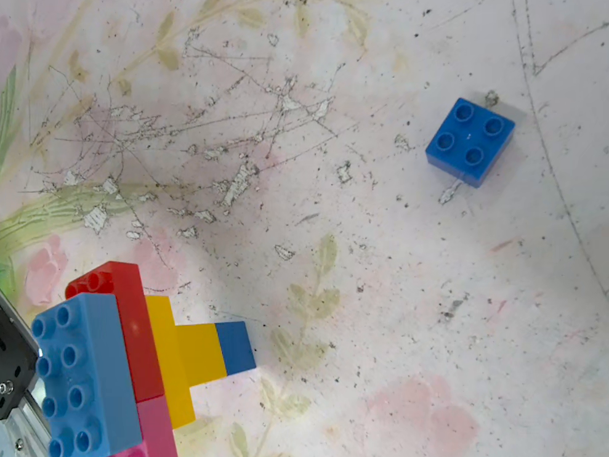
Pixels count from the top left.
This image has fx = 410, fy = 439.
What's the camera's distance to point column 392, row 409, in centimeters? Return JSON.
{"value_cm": 24.4}
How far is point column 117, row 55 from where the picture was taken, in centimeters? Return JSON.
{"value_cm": 37.2}
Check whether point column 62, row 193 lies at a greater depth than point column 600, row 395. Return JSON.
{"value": true}
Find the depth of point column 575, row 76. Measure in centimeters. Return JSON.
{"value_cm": 24.0}
